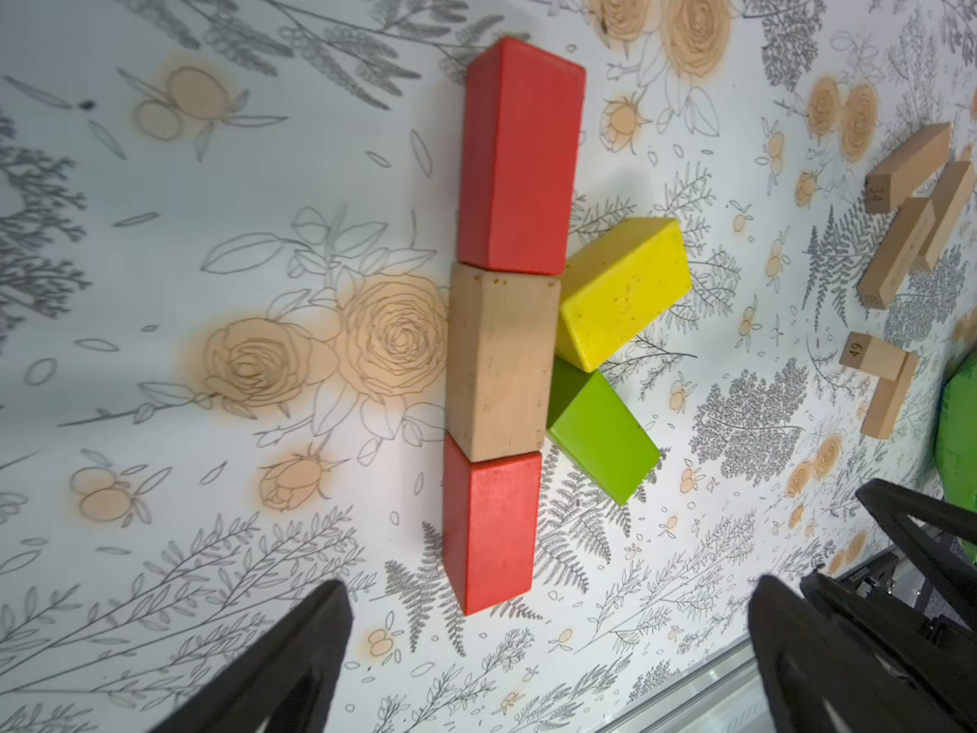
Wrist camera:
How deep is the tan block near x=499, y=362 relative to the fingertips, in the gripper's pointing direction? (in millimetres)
I'd say 56 mm.
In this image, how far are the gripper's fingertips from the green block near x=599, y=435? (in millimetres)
The green block near x=599, y=435 is 77 mm away.
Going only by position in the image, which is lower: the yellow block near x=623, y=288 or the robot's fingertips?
In the image, the robot's fingertips appear lower than the yellow block near x=623, y=288.
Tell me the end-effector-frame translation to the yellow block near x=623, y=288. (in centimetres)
Shift 3.0 cm to the right, 4.3 cm up and 8.4 cm forward.
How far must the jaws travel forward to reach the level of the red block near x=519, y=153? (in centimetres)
7.0 cm along the approach axis.
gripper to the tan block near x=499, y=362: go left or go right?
Pretty sure it's left.
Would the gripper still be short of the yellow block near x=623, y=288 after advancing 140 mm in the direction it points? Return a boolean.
false
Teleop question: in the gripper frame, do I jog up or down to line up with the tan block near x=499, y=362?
For pointing at the tan block near x=499, y=362, the required vertical shift in the gripper frame is up.
